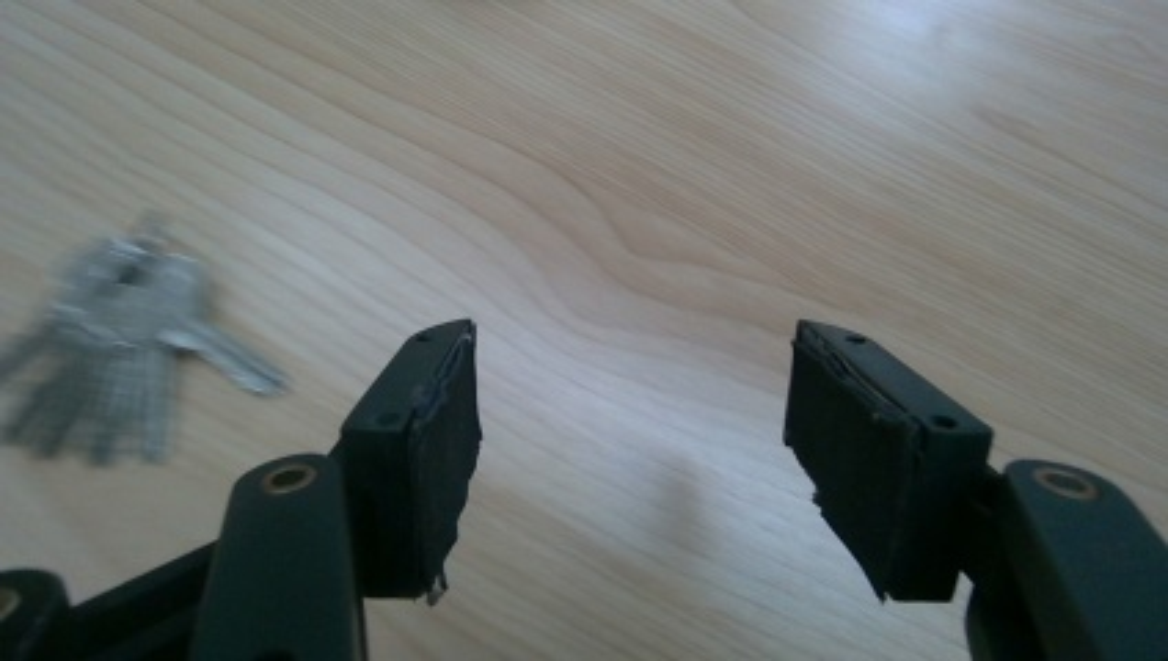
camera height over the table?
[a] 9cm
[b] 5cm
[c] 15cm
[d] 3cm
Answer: c
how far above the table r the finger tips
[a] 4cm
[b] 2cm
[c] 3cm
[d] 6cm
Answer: a
